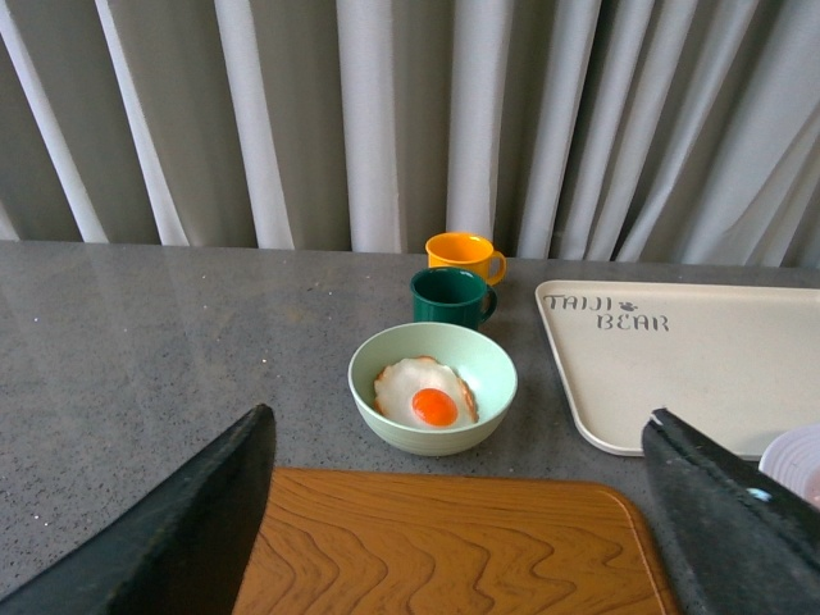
In the wrist camera image, the vertical offset of the white plate at (789,460) from the gripper's pointing line is 7.6 inches down.
In the wrist camera image, the vertical offset of the wooden board at (351,541) from the gripper's pointing line is 8.3 inches down.
Lining my fingers up with the wooden board at (351,541) takes a sideways move of 1.7 inches left.
With the gripper as reference, the white plate at (789,460) sits to the right.
The remaining forward travel before the fingers are even with the white plate at (789,460) is 6.9 inches.
